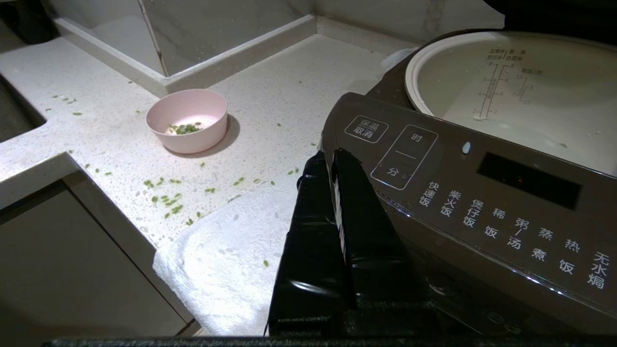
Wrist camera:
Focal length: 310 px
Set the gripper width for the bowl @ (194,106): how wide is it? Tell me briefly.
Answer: To fit around the bowl @ (194,106), the fingers should spread 0.118 metres.
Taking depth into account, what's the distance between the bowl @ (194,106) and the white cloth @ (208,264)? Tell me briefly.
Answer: The distance from the bowl @ (194,106) to the white cloth @ (208,264) is 0.284 metres.
